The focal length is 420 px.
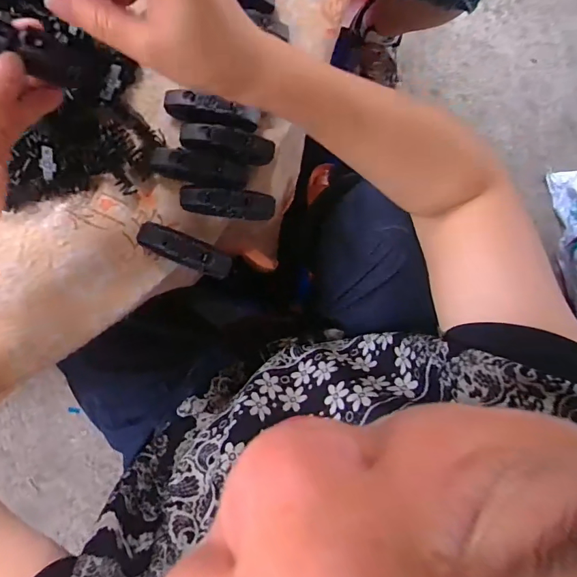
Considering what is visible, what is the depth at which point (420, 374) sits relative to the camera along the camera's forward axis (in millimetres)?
327

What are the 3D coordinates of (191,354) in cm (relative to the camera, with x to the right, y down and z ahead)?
(-12.1, 8.4, 53.1)

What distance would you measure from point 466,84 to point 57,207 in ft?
3.329

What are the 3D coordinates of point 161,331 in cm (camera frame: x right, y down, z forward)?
(-16.1, 5.4, 53.8)

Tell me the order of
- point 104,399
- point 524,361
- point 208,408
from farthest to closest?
point 104,399 > point 208,408 > point 524,361

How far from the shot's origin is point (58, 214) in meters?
0.317

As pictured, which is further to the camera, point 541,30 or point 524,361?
point 541,30

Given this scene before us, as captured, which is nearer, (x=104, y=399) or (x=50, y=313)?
(x=50, y=313)

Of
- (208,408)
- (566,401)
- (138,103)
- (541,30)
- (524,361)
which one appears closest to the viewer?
(566,401)

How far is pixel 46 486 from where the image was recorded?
99.2 cm

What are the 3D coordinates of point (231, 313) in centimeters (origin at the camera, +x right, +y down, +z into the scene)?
(-7.0, 3.1, 52.1)

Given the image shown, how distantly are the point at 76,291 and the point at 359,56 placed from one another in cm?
63.2

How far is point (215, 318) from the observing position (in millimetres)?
527

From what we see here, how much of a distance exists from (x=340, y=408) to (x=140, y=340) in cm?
30.8

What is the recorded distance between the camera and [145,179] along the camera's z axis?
328mm

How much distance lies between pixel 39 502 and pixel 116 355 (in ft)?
2.334

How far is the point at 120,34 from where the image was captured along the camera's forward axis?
219 millimetres

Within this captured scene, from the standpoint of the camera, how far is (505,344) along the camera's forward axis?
30.1 centimetres

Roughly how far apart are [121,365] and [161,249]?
27.8 centimetres

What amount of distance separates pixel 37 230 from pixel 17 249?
0.020m

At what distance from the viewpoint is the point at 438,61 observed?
1.017 meters

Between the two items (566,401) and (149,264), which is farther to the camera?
(149,264)

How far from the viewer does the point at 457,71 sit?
3.315ft
